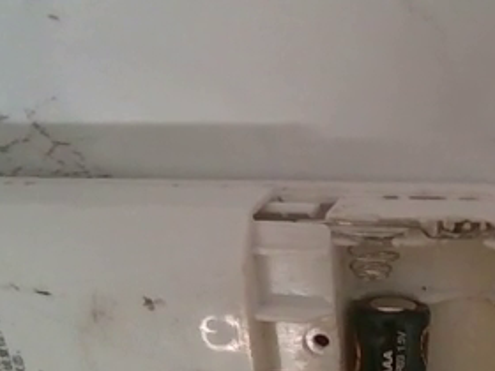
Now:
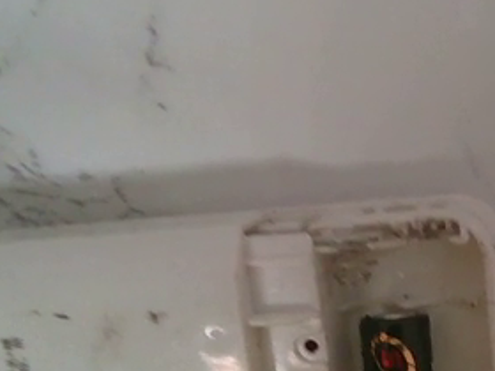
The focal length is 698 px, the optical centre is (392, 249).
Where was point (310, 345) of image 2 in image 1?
moved
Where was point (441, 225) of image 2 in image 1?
moved
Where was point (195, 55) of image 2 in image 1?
out of view
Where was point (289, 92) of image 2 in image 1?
out of view
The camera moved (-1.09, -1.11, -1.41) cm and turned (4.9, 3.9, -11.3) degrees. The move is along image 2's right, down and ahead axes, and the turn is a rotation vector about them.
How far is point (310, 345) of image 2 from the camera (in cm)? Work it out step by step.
Match in image 1: it moved, so can't triangulate
Depth by eye ≈ 10.2 cm
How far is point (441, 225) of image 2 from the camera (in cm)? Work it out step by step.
Match in image 1: it moved, so can't triangulate
Depth by eye ≈ 10.5 cm
